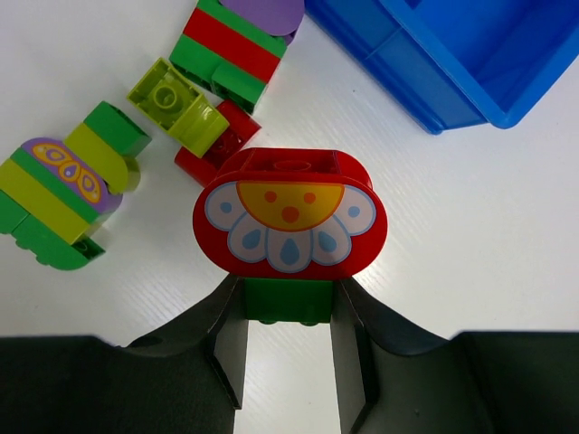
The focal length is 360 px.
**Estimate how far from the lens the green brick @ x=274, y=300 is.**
roughly 0.128 m

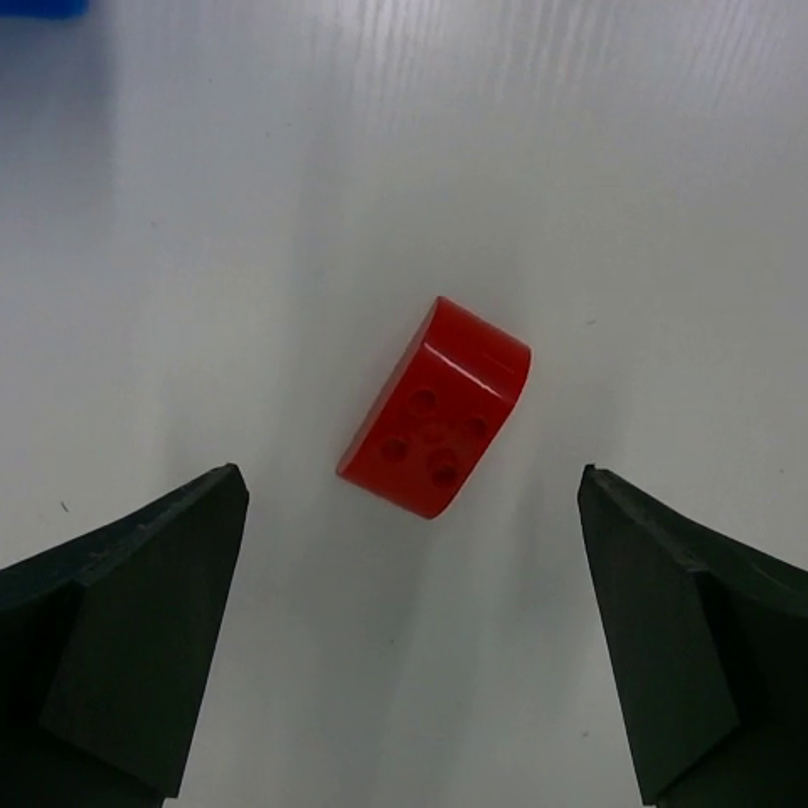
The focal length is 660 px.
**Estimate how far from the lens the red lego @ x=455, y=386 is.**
roughly 0.176 m

